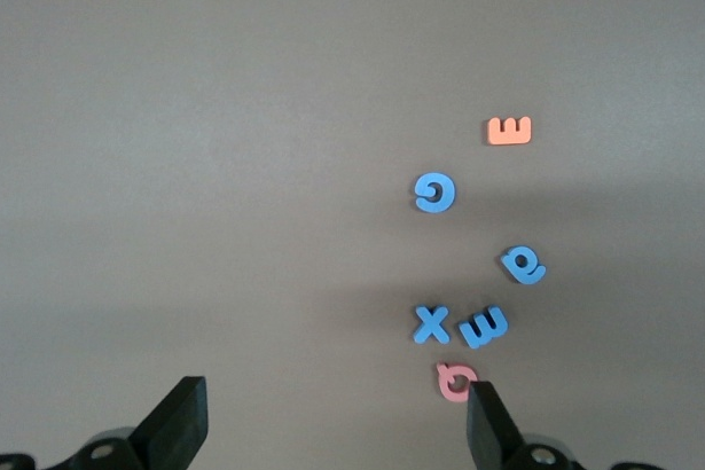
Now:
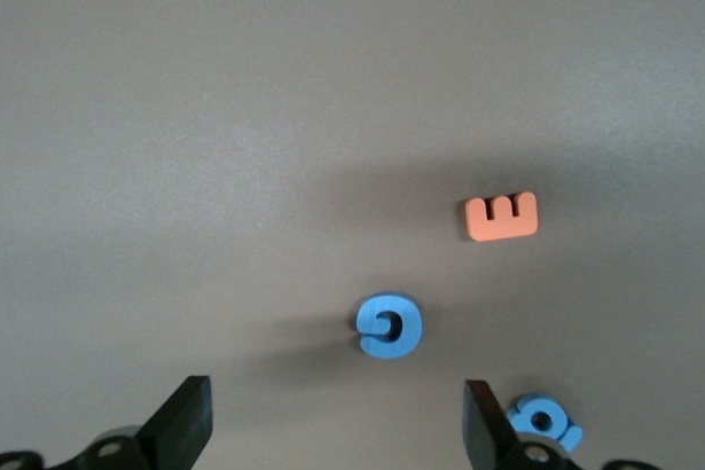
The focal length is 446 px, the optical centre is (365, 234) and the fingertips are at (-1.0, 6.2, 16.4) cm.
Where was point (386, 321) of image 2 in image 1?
[434, 189]
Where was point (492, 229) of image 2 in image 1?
[504, 138]
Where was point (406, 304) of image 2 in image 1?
[447, 179]
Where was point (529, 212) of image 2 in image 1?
[525, 129]
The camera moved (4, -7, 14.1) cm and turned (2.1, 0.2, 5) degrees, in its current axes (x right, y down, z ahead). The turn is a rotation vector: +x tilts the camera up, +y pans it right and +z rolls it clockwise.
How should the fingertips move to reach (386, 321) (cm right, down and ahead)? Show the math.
Same point in image 1: (434, 189)
Lens distortion: small
Corrected for the turn = (434, 189) rotated by (-2.1, -0.2, -5) degrees = (429, 200)
Disparity in y = 200 − 321 = -121 px
Pixels from centre = 200 − 234 = -34 px
Depth = (focal length × move down − pixels from centre × move ahead) / disparity = (446 × (-7) − (-34) × 14.1) / (-121) = (-3122 − (-479.4)) / (-121) = -2642.6 / (-121) = 21.8 cm
Right of the camera = (x − centre x) × depth / focal length = (386 − 365) × 21.8 / 446 = 1.0 cm
Down from the camera = (y − centre y) × depth / focal length = (321 − 234) × 21.8 / 446 = 4.3 cm
Offset = (right, down, depth) − fingertips = (1.0, 4.3, 21.8) − (-1.0, 6.2, 16.4) = (2.0, -1.9, 5.4) cm
Between the fingers? no
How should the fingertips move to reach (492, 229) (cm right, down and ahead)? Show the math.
Same point in image 1: (504, 138)
Lens distortion: small
Corrected for the turn = (504, 138) rotated by (-2.1, -0.2, -5) degrees = (493, 144)
Disparity in y = 144 − 229 = -85 px
Pixels from centre = 144 − 234 = -90 px
Depth = (focal length × move down − pixels from centre × move ahead) / disparity = (446 × (-7) − (-90) × 14.1) / (-85) = (-3122 − (-1269)) / (-85) = -1853 / (-85) = 21.8 cm
Right of the camera = (x − centre x) × depth / focal length = (492 − 365) × 21.8 / 446 = 6.2 cm
Down from the camera = (y − centre y) × depth / focal length = (229 − 234) × 21.8 / 446 = -0.2 cm
Offset = (right, down, depth) − fingertips = (6.2, -0.2, 21.8) − (-1.0, 6.2, 16.4) = (7.2, -6.4, 5.4) cm
Between the fingers? no
